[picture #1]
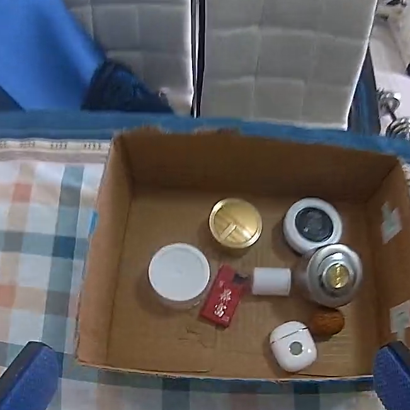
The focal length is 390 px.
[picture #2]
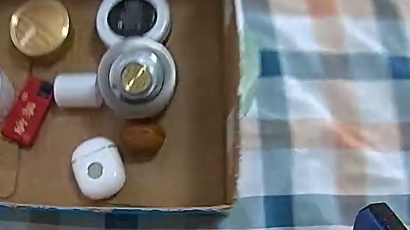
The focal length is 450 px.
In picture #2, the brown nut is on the left.
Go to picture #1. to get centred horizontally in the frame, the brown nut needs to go left.
